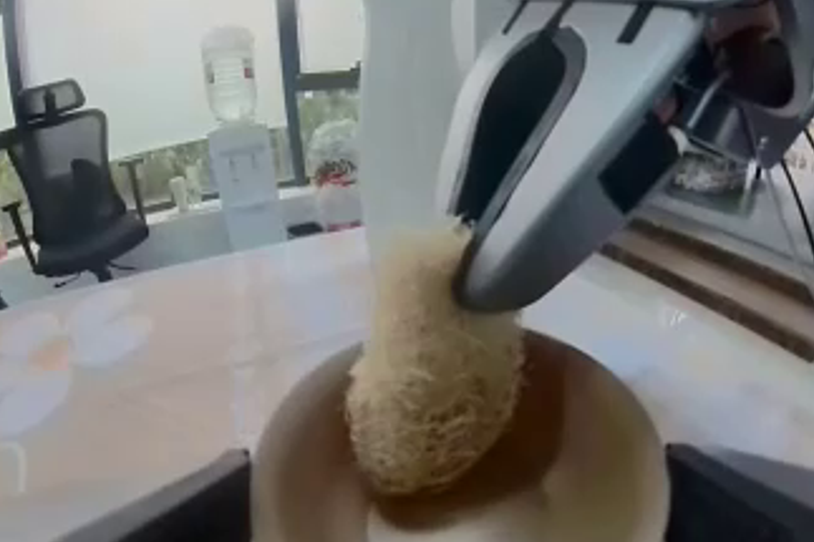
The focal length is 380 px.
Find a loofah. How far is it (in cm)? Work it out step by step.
Location: (429, 397)
Opposite edges: (354, 361), (522, 361)
Size in pixels = 522 - 354 = 168 px
Physical size ≈ 6.0 cm
Distance = focal length · physical size / size in pixels = 380 · 6.0 / 168 = 13.6 cm
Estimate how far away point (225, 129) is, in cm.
155.1
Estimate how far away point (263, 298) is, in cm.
26.6
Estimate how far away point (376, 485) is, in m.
0.131
